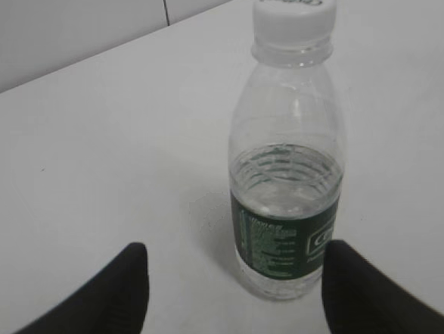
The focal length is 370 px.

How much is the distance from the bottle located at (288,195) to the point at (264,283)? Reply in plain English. The point at (264,283) lies at a distance from the bottle located at (288,195) of about 71 mm.
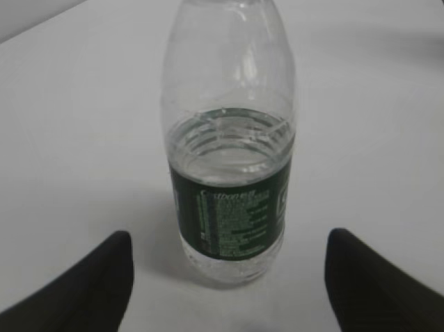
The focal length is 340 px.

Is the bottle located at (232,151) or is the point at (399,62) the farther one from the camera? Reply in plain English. From the camera's viewpoint, the farther of the bottle located at (232,151) and the point at (399,62) is the point at (399,62).
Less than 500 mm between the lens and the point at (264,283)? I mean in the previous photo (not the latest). Yes
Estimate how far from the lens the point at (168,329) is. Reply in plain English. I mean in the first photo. The point at (168,329) is at a depth of 213 mm.
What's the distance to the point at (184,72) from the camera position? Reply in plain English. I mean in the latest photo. In camera coordinates, the point at (184,72) has a depth of 360 mm.
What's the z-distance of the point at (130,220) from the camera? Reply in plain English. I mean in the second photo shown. Looking through the camera, the point at (130,220) is about 231 mm away.
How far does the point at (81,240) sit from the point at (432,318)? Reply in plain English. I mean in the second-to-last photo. The distance from the point at (432,318) to the point at (81,240) is 235 mm.
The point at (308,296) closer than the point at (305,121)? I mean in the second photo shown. Yes
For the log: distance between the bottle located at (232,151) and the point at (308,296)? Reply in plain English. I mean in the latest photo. As the crow flies, the bottle located at (232,151) to the point at (308,296) is 95 mm.
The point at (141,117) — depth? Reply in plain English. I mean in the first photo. From the lens, the point at (141,117) is about 369 mm away.
